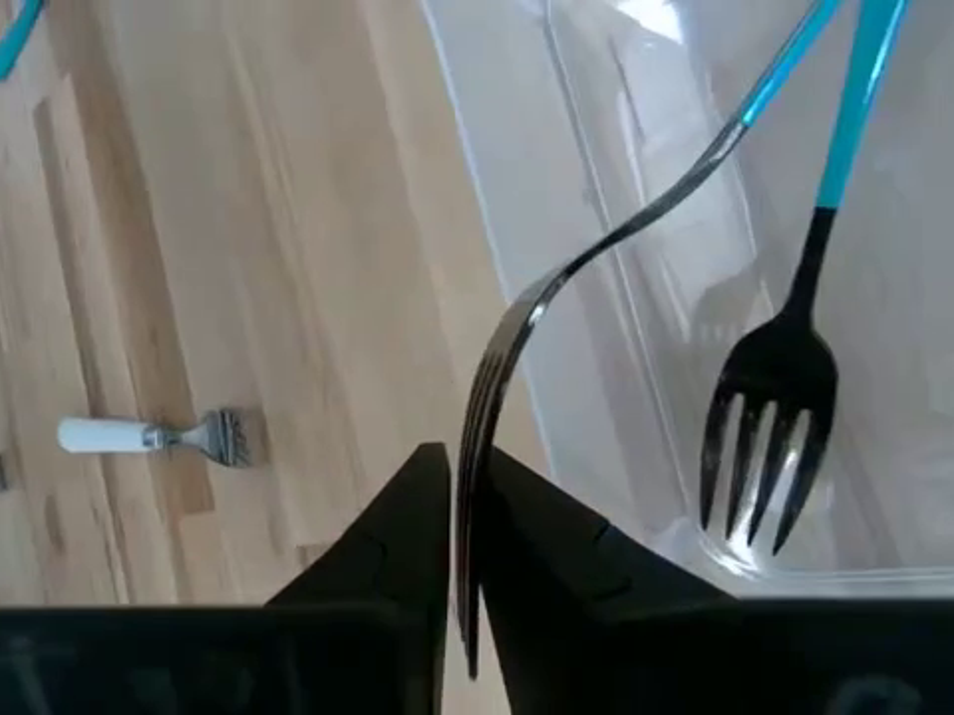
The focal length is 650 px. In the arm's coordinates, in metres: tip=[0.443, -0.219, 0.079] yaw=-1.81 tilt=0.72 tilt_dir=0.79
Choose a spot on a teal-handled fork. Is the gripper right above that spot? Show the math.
Teal-handled fork: at (674, 197)
Where the gripper would land: (618, 423)
Offset right in the image ≈ 0.016 m
Offset up in the image ≈ 0.057 m
Image right, in the arm's axes = (cos(yaw), sin(yaw)) = (cos(-1.81), sin(-1.81)) = (-0.237, -0.972)
Image up, in the arm's axes = (-sin(yaw), cos(yaw)) = (0.972, -0.237)
Move = offset right * image right + offset up * image up = 0.016 * (-0.237, -0.972) + 0.057 * (0.972, -0.237) = (0.052, -0.029) m
Target = tip + move = (0.443, -0.219) + (0.052, -0.029) = (0.495, -0.248) m
Distance to move = sqrt(0.052^2 + (-0.029)^2) = 0.060 m
Lined up (within 0.02 m)? 0.060 >= 0.02, so no
